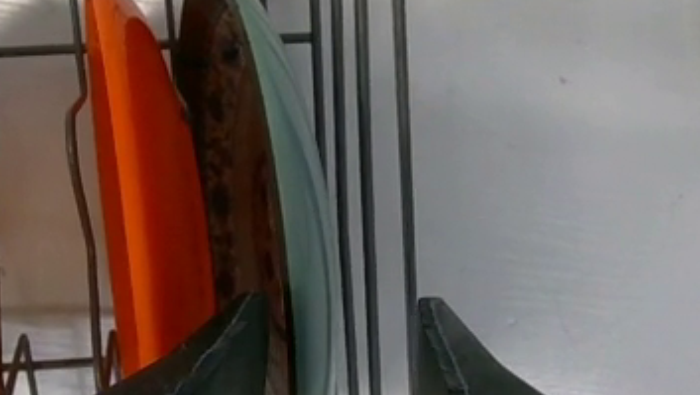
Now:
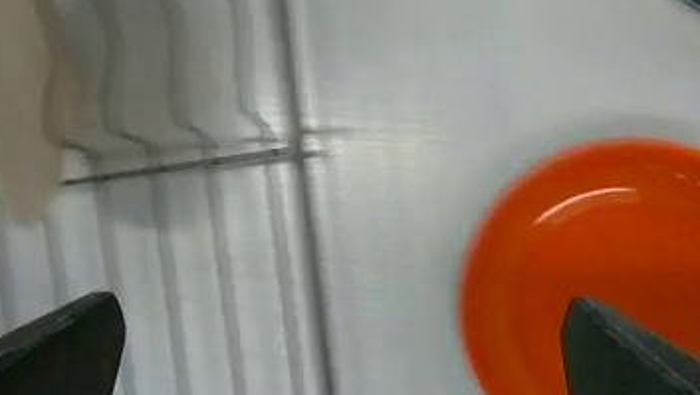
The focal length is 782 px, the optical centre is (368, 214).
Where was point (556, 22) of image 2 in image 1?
[643, 195]
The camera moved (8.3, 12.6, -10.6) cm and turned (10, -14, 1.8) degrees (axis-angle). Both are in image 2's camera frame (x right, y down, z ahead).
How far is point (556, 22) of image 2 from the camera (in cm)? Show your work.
In image 1: (643, 195)
Lens distortion: small
With the camera's turn undone = (643, 195) rotated by (-10, 14, -1.8) degrees = (890, 326)
Parallax in x = 890 - 556 = 334 px
Pixels from centre = 890 - 368 = 522 px
Depth = (focal length * move right - pixels from centre * move ahead) / parallax = (782 * 8.3 - 522 * (-10.6)) / 334 = (6490.6 - (-5533.2)) / 334 = 12023.8 / 334 = 36.0 cm
